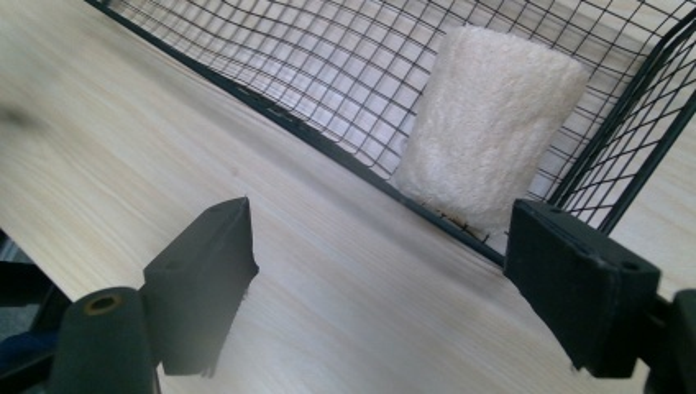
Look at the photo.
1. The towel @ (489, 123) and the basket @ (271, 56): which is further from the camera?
The basket.
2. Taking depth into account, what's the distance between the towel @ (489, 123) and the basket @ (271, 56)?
167 millimetres.
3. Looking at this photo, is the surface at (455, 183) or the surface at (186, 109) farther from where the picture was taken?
The surface at (186, 109).
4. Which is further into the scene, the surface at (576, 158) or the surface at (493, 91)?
The surface at (576, 158).
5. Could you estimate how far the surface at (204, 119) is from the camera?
257 millimetres.
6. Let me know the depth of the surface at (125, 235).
263 millimetres.
